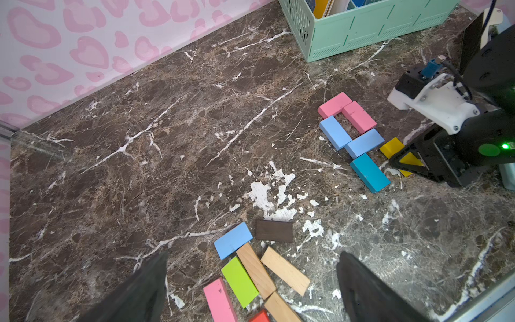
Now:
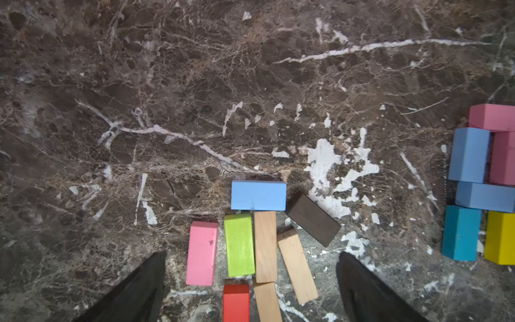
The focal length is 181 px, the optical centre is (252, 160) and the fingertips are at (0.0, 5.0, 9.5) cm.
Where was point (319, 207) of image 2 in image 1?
[275, 220]
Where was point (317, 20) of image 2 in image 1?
[215, 134]
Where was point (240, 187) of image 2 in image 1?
[219, 242]
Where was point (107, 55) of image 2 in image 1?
[123, 223]
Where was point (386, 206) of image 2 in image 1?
[314, 191]
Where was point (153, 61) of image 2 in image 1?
[146, 209]
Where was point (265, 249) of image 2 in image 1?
[256, 271]
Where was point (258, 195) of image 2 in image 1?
[232, 239]
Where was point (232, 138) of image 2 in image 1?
[203, 218]
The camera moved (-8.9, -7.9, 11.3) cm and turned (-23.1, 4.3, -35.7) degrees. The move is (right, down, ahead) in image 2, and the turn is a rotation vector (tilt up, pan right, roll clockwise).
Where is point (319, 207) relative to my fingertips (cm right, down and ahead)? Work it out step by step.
Match in image 1: (275, 220)
Lens distortion: small
Corrected for the turn = (275, 220) rotated by (23.1, -4.3, 35.7) degrees = (246, 147)
Parallax in x = 246 - 319 = -73 px
Pixels from centre = 246 - 252 = -6 px
Depth = (focal length * move right - pixels from centre * move ahead) / parallax = (181 * (-8.9) - (-6) * 11.3) / (-73) = (-1610.9 - (-67.8)) / (-73) = -1543.1 / (-73) = 21.1 cm
Right of the camera: about 7.9 cm
Down from the camera: about 5.2 cm
Offset = (right, down, depth) - fingertips = (7.9, 5.2, 21.1) - (0.0, 5.0, 9.5) = (7.9, 0.2, 11.6) cm
Between the fingers? no
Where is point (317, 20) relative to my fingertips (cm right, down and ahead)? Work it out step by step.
Match in image 1: (215, 134)
Lens distortion: small
Corrected for the turn = (215, 134) rotated by (23.1, -4.3, 35.7) degrees = (245, 28)
Parallax in x = 245 - 317 = -72 px
Pixels from centre = 245 - 252 = -7 px
Depth = (focal length * move right - pixels from centre * move ahead) / parallax = (181 * (-8.9) - (-7) * 11.3) / (-72) = (-1610.9 - (-79.1)) / (-72) = -1531.8 / (-72) = 21.3 cm
Right of the camera: about 7.8 cm
Down from the camera: about -15.5 cm
Offset = (right, down, depth) - fingertips = (7.8, -15.5, 21.3) - (0.0, 5.0, 9.5) = (7.8, -20.5, 11.8) cm
Between the fingers? no
